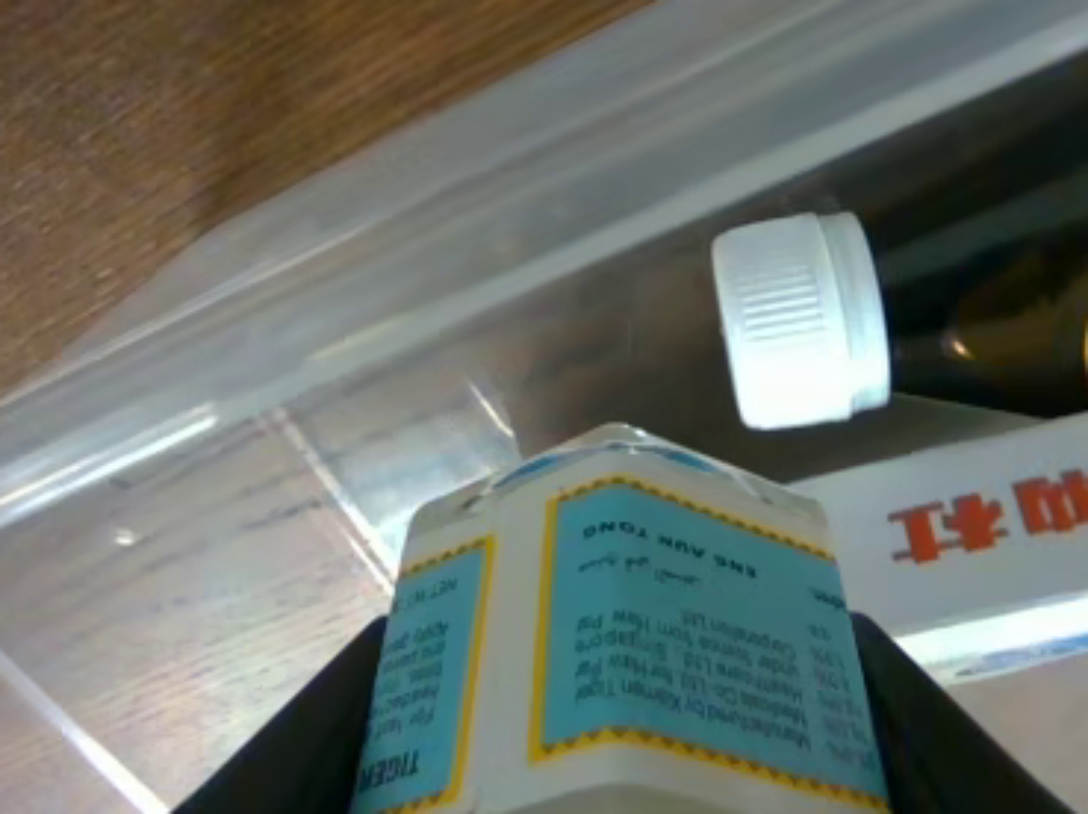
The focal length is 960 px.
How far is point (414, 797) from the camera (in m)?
0.07
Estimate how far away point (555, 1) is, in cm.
14.3
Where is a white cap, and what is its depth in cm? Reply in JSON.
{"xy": [794, 275], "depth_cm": 13.0}
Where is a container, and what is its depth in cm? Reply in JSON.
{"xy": [10, 632], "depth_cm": 20.2}
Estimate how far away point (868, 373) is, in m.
0.13
